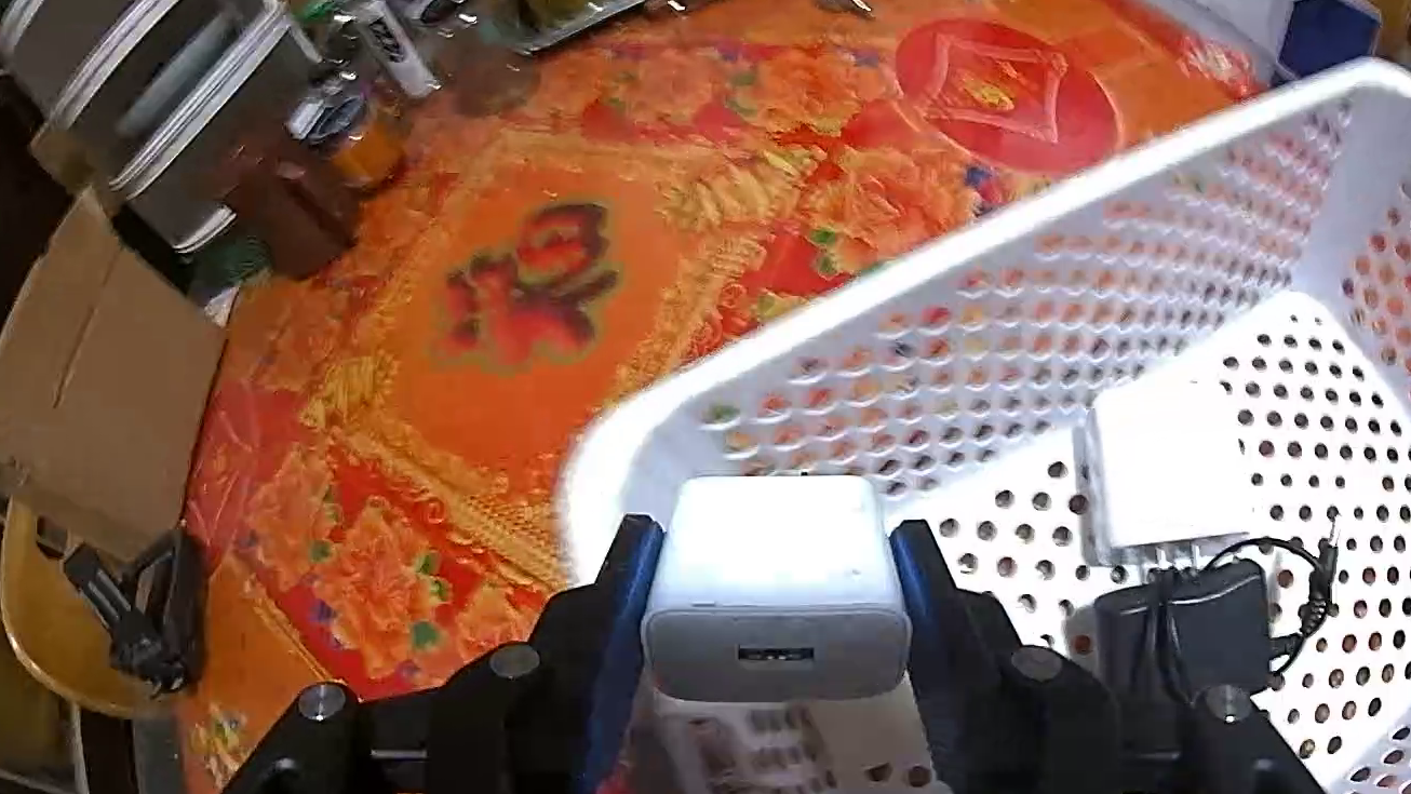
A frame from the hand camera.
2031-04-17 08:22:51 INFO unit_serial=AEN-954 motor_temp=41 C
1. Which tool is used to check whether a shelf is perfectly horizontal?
A spirit level
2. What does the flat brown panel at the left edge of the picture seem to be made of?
It seems to be made of cardboard.
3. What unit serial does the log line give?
The unit serial is AEN-954.
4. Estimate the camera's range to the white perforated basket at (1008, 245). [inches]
6.0
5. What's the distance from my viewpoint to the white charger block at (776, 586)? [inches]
3.8
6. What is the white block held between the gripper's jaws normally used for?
Charging USB devices
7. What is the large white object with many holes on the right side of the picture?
A basket
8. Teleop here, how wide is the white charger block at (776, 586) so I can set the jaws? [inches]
1.5
